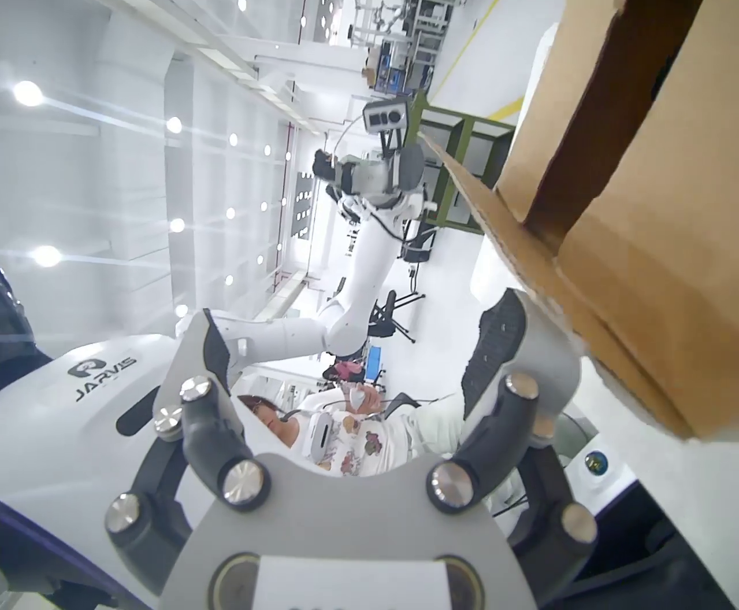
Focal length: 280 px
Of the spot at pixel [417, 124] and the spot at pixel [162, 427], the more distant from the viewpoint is the spot at pixel [417, 124].
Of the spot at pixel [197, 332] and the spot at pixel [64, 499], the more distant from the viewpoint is the spot at pixel [64, 499].
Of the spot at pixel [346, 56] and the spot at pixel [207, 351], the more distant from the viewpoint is the spot at pixel [346, 56].
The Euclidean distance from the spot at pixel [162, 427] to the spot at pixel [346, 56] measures 705.2 cm.
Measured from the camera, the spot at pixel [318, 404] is 110.4 cm away.
